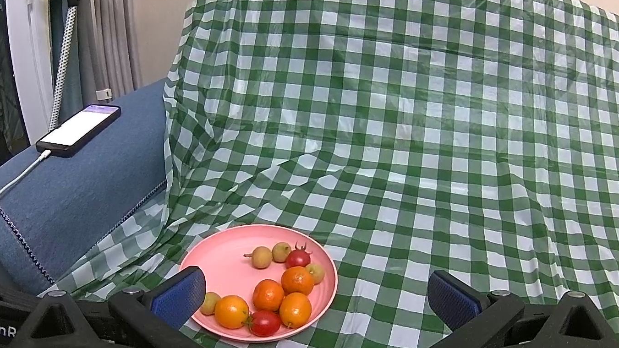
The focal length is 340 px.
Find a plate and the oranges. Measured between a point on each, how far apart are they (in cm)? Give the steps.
Plate: pixel (225, 263), depth ~ 44.4 cm
Oranges: pixel (268, 294), depth ~ 37.0 cm
Difference in the image plane ~ 7.1 cm
Depth difference = 44.4 - 37.0 = 7.4 cm
Straight-line distance = sqrt(difference in the image plane**2 + depth difference**2) = sqrt(7.1**2 + 7.4**2) = 10.3 cm
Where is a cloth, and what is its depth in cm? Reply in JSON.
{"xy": [412, 89], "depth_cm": 68.9}
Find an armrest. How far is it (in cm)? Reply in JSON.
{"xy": [82, 185], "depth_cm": 38.5}
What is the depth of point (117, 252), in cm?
41.4
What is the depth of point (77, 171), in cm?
38.4
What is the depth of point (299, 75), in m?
0.722
